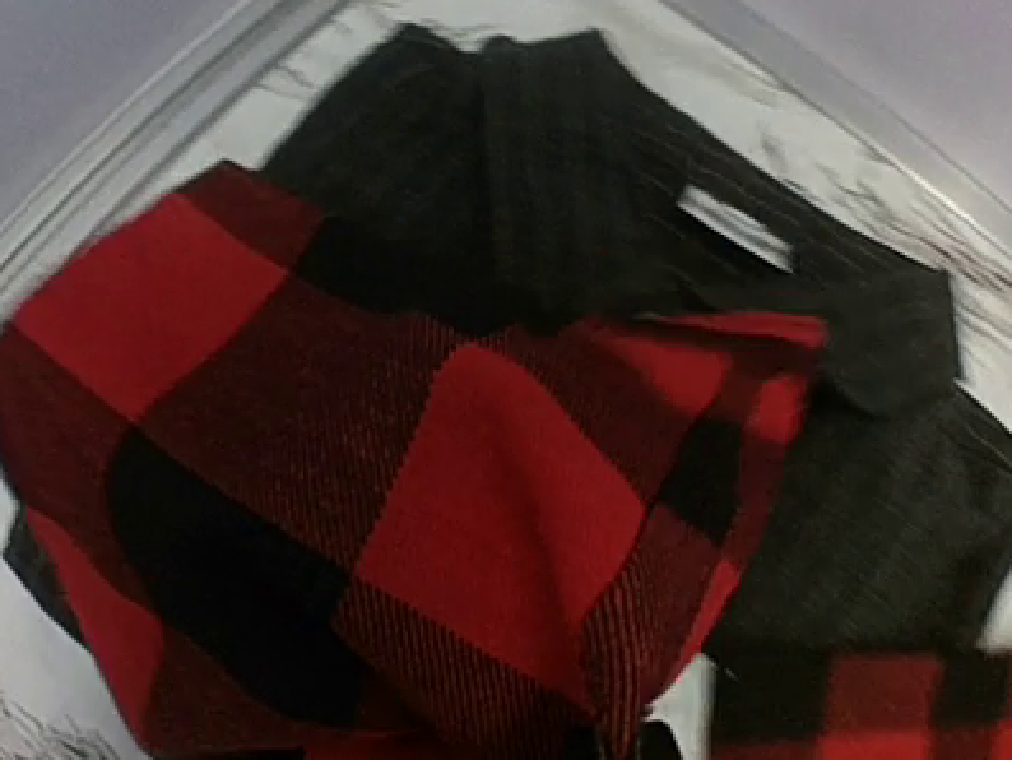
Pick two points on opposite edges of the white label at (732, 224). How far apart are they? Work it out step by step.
Real size ≈ 3.7 cm
Edges: (681, 194), (791, 258)
Apparent size = sqrt((791 - 681)^2 + (258 - 194)^2) = 127 px
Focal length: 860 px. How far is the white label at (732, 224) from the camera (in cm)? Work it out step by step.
Distance from the camera = focal length * real size / apparent size = 860 * 3.7 / 127 = 25.1 cm
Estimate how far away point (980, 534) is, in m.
0.23
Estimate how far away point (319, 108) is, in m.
0.23
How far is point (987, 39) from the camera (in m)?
0.29
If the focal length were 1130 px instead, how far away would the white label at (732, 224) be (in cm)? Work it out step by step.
Distance from the camera = focal length * real size / apparent size = 1130 * 3.7 / 127 = 32.9 cm
